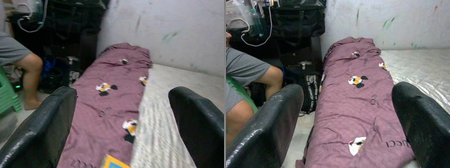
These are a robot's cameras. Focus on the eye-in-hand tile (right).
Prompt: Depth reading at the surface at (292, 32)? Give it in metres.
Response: It's about 0.996 m away.

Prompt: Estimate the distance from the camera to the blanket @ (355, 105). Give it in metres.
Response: Maybe 0.672 m.

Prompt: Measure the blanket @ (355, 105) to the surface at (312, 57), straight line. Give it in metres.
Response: Best guess: 0.621 m.

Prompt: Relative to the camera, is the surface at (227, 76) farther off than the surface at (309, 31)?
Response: no

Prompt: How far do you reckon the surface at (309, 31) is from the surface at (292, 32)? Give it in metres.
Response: approx 0.113 m

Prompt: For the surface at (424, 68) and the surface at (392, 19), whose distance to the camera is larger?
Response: The more distant is the surface at (392, 19).

